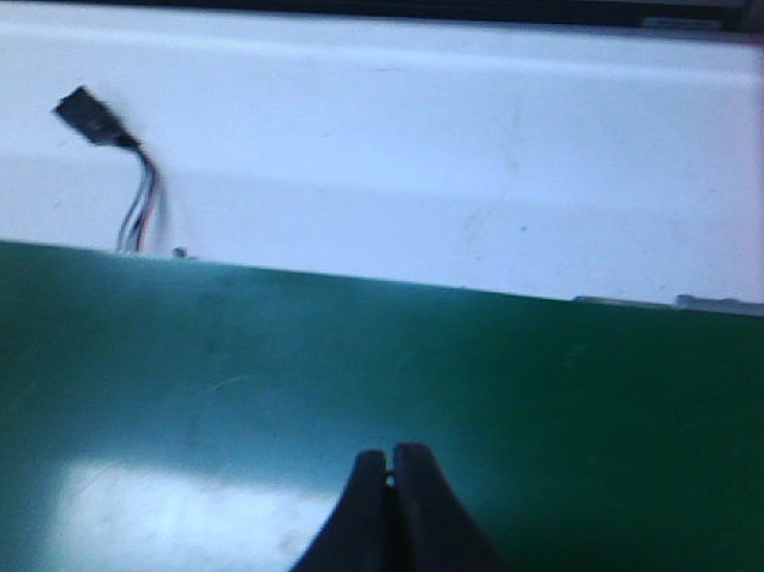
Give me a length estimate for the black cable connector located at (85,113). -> 4.1 centimetres.
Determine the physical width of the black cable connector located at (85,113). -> 1.8 centimetres.
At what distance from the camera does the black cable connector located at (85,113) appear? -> 35.4 centimetres.
